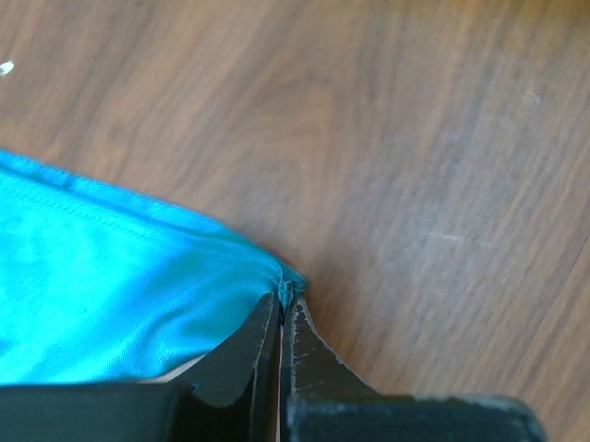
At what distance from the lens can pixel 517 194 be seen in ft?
0.483

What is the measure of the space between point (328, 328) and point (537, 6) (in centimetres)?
13.7

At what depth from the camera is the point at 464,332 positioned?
0.493ft

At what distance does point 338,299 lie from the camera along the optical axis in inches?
6.11

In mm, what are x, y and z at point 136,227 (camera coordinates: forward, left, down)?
(160, 60, 3)

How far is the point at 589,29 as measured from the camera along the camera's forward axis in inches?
5.65

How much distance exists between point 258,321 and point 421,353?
72 mm

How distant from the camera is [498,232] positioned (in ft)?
0.486

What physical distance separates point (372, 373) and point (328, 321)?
2.6 centimetres

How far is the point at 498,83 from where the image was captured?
147 millimetres

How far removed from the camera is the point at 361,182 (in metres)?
0.153

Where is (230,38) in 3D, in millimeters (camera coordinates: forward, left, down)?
(158, 24, -68)

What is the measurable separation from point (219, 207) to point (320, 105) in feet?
0.175

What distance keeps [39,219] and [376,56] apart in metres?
0.144

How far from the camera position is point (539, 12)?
0.145 m

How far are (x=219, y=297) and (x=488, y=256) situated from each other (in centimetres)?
10.0

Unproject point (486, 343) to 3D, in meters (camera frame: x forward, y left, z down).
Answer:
(0.149, -0.071, 0.045)

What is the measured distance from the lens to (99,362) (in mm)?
162
